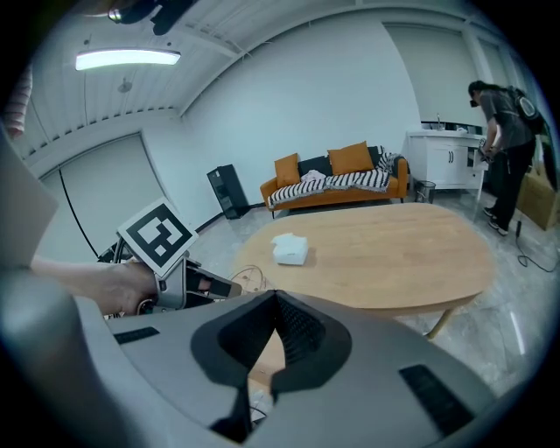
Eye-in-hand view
<question>Is it the case that point column 155, row 243 is closer to the camera than point column 251, row 109? (yes/no)</question>
<answer>Yes</answer>
<question>What distance separates point column 300, row 149 from the camera? In meters, please. Reply in plain English.</question>
<answer>By my estimate, point column 300, row 149 is 1.80 metres from the camera.</answer>
<question>Find out if point column 306, row 111 is farther than 0.6 metres from the camera
(yes/no)</question>
<answer>Yes</answer>
<question>is the camera less than 0.2 metres away from point column 169, row 270
(yes/no)</question>
<answer>Yes</answer>
<question>What depth would a depth sensor at the camera report for point column 168, row 174? In meters, please. Reply in plain English.</question>
<answer>The estimated depth of point column 168, row 174 from the camera is 2.13 metres.</answer>
